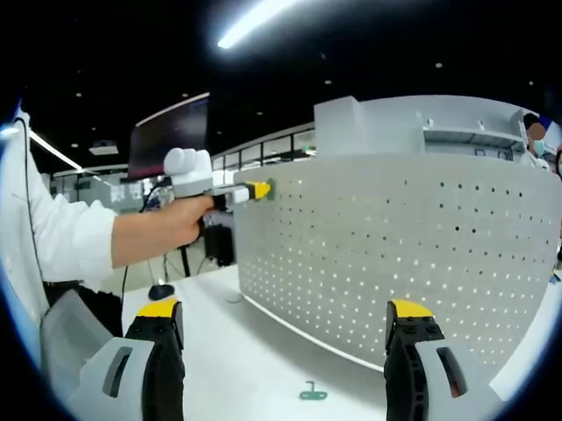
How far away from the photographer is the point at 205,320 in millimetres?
394

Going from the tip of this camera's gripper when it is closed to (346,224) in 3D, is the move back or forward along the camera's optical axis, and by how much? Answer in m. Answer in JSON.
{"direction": "forward", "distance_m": 0.142}

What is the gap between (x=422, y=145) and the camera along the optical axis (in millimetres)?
1427

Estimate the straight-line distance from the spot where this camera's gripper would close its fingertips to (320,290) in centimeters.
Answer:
21.1

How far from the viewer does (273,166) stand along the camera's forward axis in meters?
0.369

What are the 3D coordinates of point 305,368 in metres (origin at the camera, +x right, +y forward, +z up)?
(0.039, 0.260, -0.283)

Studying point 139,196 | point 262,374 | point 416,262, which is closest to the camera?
point 416,262

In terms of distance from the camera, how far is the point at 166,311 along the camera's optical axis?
0.080m

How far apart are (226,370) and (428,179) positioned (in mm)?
443

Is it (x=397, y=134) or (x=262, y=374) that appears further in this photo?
(x=397, y=134)

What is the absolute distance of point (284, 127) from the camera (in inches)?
151.95

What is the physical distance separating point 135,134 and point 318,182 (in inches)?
42.47

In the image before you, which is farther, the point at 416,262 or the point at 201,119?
the point at 201,119

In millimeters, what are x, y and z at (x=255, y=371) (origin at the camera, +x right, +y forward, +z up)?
(-53, 252, -284)

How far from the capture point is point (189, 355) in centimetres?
26.4

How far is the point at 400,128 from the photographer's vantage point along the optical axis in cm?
204.6

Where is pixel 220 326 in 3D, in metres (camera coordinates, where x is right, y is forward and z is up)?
(-0.154, 0.378, -0.267)

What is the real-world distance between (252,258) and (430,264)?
1.292 feet

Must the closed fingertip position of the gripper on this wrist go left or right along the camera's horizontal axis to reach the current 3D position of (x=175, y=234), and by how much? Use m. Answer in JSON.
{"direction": "left", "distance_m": 0.173}

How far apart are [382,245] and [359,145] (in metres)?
2.589

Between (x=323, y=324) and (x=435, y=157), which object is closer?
(x=435, y=157)

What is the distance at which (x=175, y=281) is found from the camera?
22.60 inches

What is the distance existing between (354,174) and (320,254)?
0.146m

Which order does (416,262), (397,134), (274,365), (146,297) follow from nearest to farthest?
(416,262), (274,365), (146,297), (397,134)

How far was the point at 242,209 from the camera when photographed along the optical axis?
469mm

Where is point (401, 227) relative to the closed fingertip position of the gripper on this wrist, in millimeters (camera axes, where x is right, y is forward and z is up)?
(142, 81, 42)

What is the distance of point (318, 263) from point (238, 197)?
176 mm
